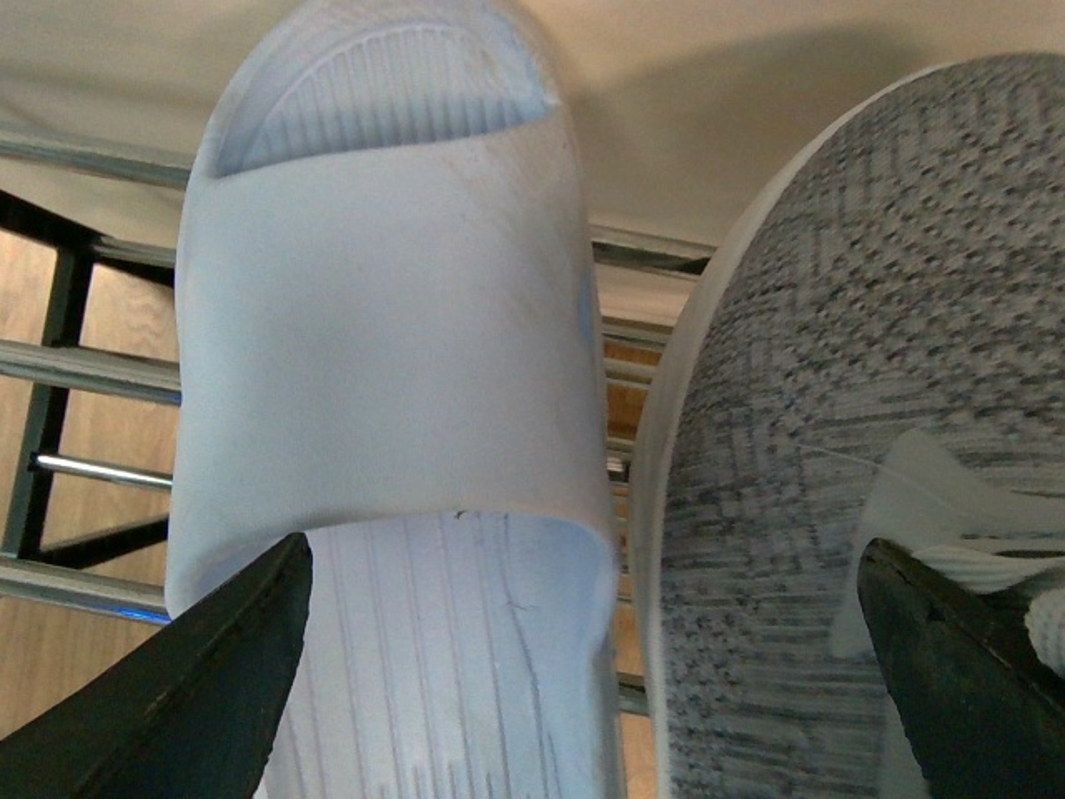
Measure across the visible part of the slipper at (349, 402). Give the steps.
Actual size ≈ 8.5 cm
Opposite edges: (181, 407), (605, 395)
Apparent size = √((605 - 181)² + (407 - 395)²) = 424 px
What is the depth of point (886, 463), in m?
0.10
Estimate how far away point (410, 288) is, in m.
0.12
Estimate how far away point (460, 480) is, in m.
0.11
